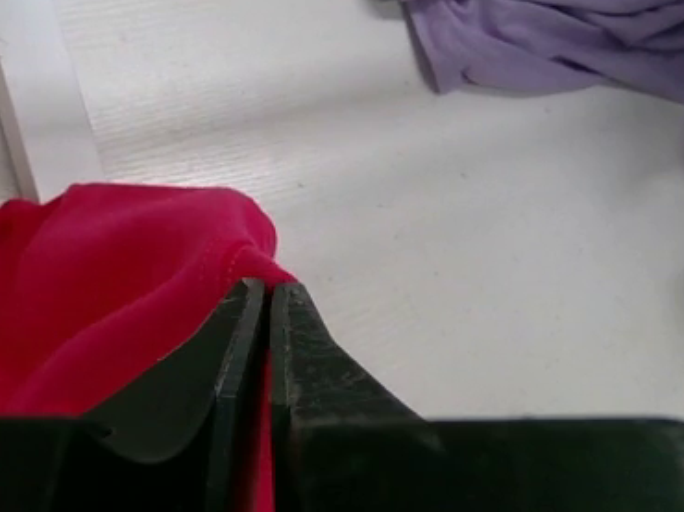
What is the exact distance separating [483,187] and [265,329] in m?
0.293

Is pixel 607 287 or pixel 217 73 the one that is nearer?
pixel 217 73

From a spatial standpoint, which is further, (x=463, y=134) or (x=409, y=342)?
(x=463, y=134)

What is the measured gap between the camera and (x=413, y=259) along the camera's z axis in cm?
37.0

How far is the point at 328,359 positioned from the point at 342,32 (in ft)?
1.027

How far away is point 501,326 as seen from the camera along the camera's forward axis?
38.8 cm

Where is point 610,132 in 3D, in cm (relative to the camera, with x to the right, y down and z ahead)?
(17.1, -7.9, 46.8)

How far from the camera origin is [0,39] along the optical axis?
0.892 ft

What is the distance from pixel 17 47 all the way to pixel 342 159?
16.0cm

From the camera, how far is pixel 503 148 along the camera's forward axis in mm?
419

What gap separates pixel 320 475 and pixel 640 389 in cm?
43.1

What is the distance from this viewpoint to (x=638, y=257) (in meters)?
0.451

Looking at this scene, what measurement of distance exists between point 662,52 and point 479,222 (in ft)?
0.700

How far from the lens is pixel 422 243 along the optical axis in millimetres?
375

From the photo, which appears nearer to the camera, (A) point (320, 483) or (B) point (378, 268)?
(A) point (320, 483)

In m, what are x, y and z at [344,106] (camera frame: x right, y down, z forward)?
(0.001, -0.077, 0.371)

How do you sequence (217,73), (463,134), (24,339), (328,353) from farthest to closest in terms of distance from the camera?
(463,134)
(217,73)
(24,339)
(328,353)

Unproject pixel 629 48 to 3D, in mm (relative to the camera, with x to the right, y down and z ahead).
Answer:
(190, -137, 483)

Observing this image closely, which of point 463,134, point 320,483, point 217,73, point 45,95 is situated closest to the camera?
point 320,483

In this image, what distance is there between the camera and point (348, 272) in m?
0.350

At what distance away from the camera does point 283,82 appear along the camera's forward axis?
1.171 ft

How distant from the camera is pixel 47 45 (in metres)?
0.281

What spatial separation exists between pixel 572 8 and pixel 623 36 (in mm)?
46
